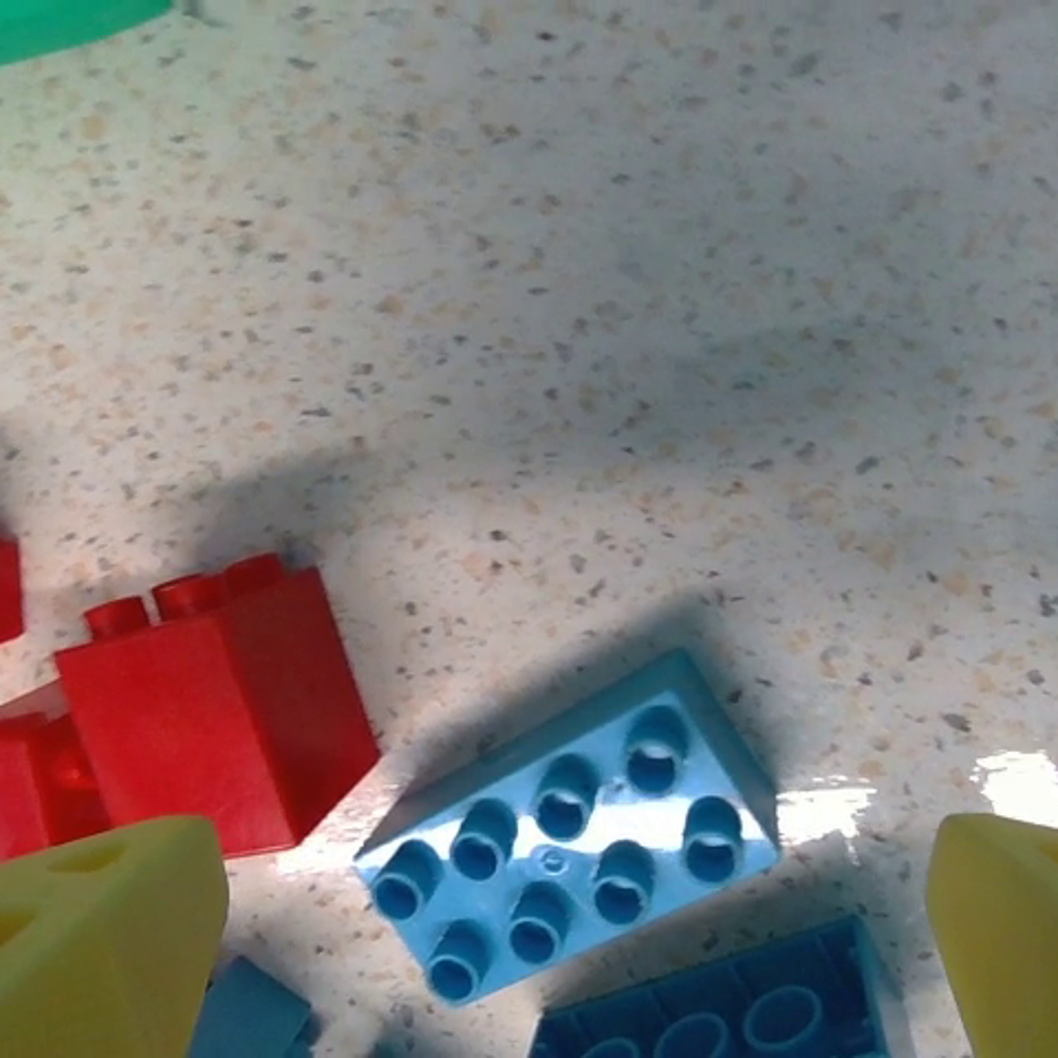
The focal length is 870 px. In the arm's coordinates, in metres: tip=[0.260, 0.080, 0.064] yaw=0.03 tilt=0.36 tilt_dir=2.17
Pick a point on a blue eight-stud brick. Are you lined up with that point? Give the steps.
Blue eight-stud brick: pixel (569, 827)
Where the gripper would land: (621, 732)
Gap right in the image ≈ -0.008 m
Gap up in the image ≈ -0.015 m
Image right, in the arm's axes = (cos(yaw), sin(yaw)) = (cos(0.03), sin(0.03)) = (1.000, 0.030)
Image up, in the arm's axes = (-sin(yaw), cos(yaw)) = (-0.030, 1.000)
Move = gap right × image right + gap up × image up = -0.008 × (1.000, 0.030) + (-0.015) × (-0.030, 1.000) = (-0.008, -0.015) m
New position = tip + move = (0.260, 0.080) + (-0.008, -0.015) = (0.252, 0.065) m
Distance to move = √((-0.008)² + (-0.015)²) = 0.017 m
Lined up (within 0.02 m)? 0.017 < 0.02, so yes
